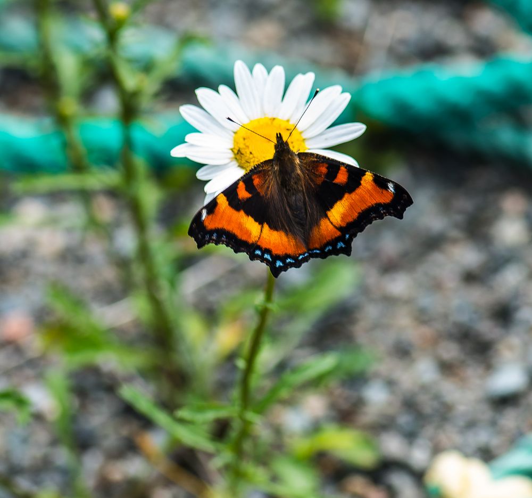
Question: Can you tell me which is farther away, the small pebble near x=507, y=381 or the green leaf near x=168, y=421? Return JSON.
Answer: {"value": "small pebble"}

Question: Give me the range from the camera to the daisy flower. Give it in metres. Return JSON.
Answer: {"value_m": 0.207}

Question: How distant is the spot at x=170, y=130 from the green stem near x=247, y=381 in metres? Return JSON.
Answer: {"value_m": 0.153}

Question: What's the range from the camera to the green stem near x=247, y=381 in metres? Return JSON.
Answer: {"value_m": 0.221}

